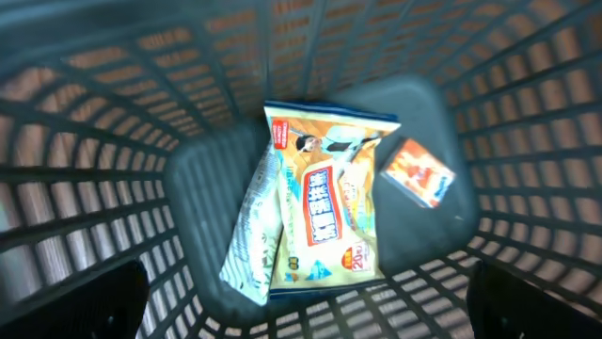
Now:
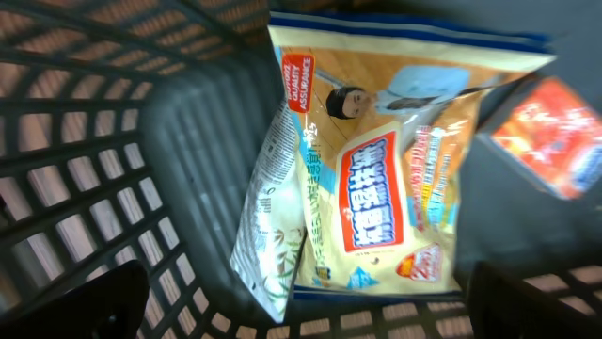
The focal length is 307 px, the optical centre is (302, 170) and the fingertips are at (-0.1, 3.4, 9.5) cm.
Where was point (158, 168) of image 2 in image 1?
[172, 200]
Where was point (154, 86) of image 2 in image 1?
[179, 143]
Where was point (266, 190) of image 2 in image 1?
[257, 203]
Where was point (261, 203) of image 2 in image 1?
[252, 213]
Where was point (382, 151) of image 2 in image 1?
[326, 177]
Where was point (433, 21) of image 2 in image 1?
[344, 106]
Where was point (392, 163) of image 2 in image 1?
[332, 185]
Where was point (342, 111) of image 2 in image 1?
[304, 147]
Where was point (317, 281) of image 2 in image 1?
[288, 274]
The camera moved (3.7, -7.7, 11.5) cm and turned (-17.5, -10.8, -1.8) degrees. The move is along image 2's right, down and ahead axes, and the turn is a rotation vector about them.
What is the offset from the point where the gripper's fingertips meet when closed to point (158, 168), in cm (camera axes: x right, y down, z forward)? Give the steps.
In image 1: (172, 200)
Lens distortion: small
Corrected for the turn = (172, 200) rotated by (17.5, 10.8, 1.8) degrees = (235, 103)
Shift in x = 235 - 158 = 77 px
Pixels from centre = 235 - 302 = -67 px
Depth = (focal length × move right - pixels from centre × move ahead) / shift = (307 × 3.7 - (-67) × 11.5) / 77 = (1135.9 - (-770.5)) / 77 = 1906.4 / 77 = 24.8 cm
Right of the camera = (x - centre x) × depth / focal length = (158 - 302) × 24.8 / 307 = -11.6 cm
Down from the camera = (y - centre y) × depth / focal length = (168 - 170) × 24.8 / 307 = -0.2 cm
Offset = (right, down, depth) - fingertips = (-11.6, -0.2, 24.8) - (-0.1, 3.4, 9.5) = (-11.5, -3.6, 15.3) cm
Between the fingers? no
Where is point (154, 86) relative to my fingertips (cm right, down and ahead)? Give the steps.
In image 1: (179, 143)
Lens distortion: small
Corrected for the turn = (179, 143) rotated by (17.5, 10.8, 1.8) degrees = (238, 44)
Shift in x = 238 - 154 = 84 px
Pixels from centre = 238 - 302 = -64 px
Depth = (focal length × move right - pixels from centre × move ahead) / shift = (307 × 3.7 - (-64) × 11.5) / 84 = (1135.9 - (-736)) / 84 = 1871.9 / 84 = 22.3 cm
Right of the camera = (x - centre x) × depth / focal length = (154 - 302) × 22.3 / 307 = -10.8 cm
Down from the camera = (y - centre y) × depth / focal length = (86 - 170) × 22.3 / 307 = -6.1 cm
Offset = (right, down, depth) - fingertips = (-10.8, -6.1, 22.3) - (-0.1, 3.4, 9.5) = (-10.7, -9.5, 12.8) cm
Between the fingers? no
